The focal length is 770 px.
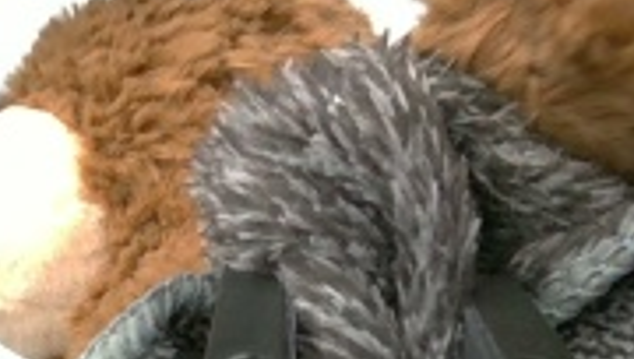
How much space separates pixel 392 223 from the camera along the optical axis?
9.2 cm

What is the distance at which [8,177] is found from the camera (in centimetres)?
17.0

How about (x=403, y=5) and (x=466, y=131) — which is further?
(x=403, y=5)

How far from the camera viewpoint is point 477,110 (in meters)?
0.112

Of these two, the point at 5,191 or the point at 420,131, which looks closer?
the point at 420,131

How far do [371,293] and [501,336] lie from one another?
16 millimetres

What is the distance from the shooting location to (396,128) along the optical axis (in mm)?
96

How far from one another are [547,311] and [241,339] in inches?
1.64

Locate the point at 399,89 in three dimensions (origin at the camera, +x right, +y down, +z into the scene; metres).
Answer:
(0.010, -0.011, 0.099)

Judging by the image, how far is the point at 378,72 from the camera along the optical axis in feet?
0.330

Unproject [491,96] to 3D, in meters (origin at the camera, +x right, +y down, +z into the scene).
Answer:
(0.026, -0.012, 0.116)

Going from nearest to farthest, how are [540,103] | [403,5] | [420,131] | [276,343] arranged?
[276,343] < [420,131] < [540,103] < [403,5]

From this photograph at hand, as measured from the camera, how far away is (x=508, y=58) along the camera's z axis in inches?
4.62

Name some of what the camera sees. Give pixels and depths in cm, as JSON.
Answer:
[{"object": "grey knit garment", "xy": [385, 184], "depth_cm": 9.4}]

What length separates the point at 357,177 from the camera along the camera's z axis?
95 mm

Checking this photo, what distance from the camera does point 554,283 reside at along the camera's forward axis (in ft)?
0.317
